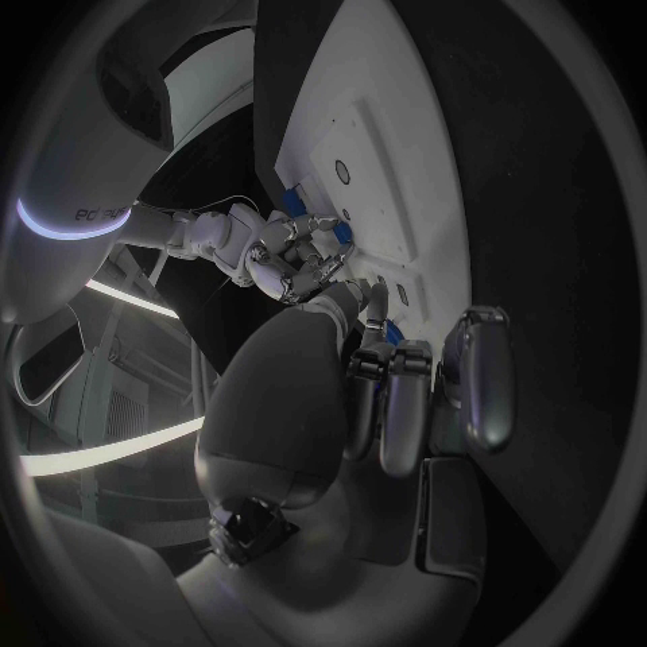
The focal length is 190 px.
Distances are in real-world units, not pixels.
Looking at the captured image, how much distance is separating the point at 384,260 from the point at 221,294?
4.269 feet

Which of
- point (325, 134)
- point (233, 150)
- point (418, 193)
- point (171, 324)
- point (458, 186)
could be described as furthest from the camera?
point (171, 324)

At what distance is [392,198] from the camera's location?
12.7 centimetres

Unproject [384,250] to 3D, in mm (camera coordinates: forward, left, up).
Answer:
(180, -62, 63)

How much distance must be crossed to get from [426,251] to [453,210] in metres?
0.05

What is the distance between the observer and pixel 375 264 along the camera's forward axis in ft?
0.72

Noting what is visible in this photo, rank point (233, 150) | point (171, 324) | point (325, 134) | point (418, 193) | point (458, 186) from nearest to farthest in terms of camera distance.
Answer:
point (458, 186) < point (418, 193) < point (325, 134) < point (233, 150) < point (171, 324)

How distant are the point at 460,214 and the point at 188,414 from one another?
125.92 inches

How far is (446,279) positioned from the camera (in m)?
0.14

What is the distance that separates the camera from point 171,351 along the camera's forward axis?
2.35 meters

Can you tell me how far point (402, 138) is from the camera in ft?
0.30

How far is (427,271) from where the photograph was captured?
15.2 centimetres

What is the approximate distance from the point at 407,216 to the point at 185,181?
163.3 cm

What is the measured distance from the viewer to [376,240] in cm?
18.2

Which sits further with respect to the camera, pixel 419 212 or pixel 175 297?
pixel 175 297

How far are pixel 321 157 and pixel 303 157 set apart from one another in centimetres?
6.8

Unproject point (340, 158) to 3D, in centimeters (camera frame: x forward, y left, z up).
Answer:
(14.5, -1.4, 12.6)

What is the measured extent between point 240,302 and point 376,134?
1.32 m

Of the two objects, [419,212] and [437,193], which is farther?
[419,212]

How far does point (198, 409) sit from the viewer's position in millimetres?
1563

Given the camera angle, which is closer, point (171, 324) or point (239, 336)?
point (239, 336)

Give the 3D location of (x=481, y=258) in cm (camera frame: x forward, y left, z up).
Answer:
(9.9, -11.1, 3.8)

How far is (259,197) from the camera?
112.0cm
